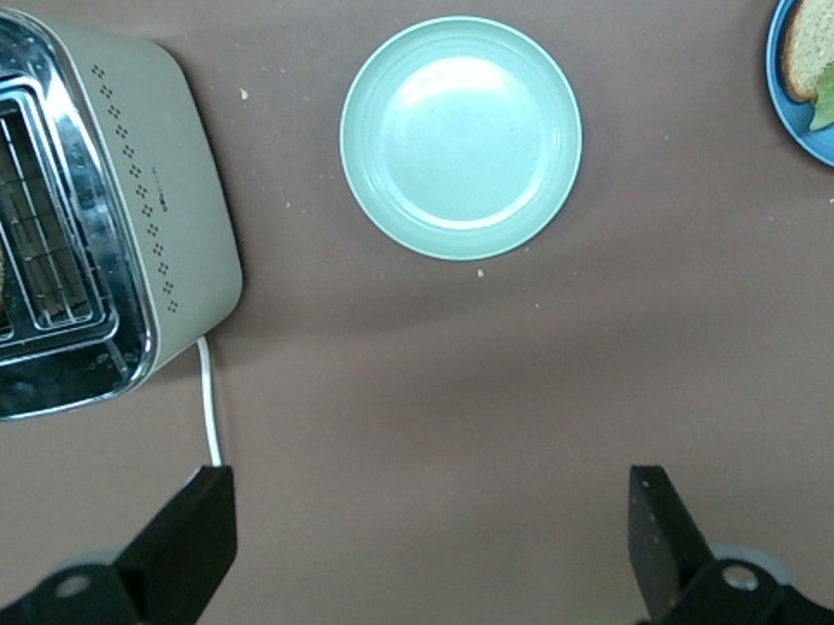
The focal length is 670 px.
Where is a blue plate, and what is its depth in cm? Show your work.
Location: (461, 132)
Edge pixels: (461, 18), (461, 259)
Apparent span = 259 − 18 = 241 px
True span ≈ 19.9 cm
Depth = focal length × true span ÷ apparent span = 670 × 19.9 ÷ 241 = 55.3 cm
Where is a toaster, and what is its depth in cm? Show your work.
Location: (69, 128)
Edge pixels: (80, 28), (80, 404)
Apparent span = 404 − 28 = 376 px
True span ≈ 24.0 cm
Depth = focal length × true span ÷ apparent span = 670 × 24.0 ÷ 376 = 42.8 cm
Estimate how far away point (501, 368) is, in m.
0.606
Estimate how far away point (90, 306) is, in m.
0.411
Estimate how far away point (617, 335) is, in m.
0.601
